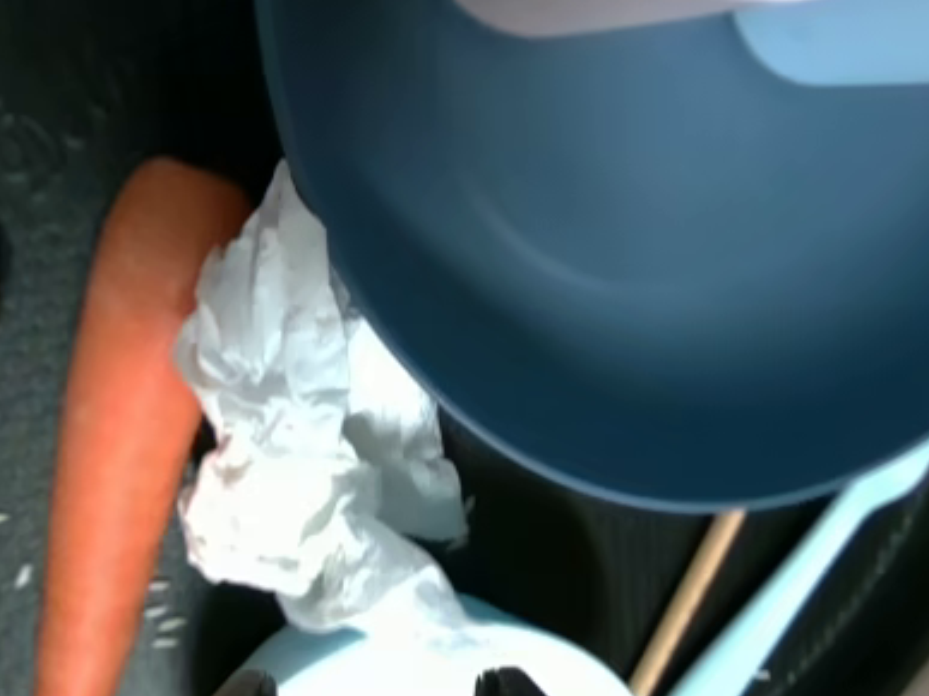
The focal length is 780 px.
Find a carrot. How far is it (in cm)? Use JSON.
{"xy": [178, 212], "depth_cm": 14.5}
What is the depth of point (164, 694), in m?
0.199
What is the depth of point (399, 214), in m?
0.174
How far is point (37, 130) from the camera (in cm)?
16.1
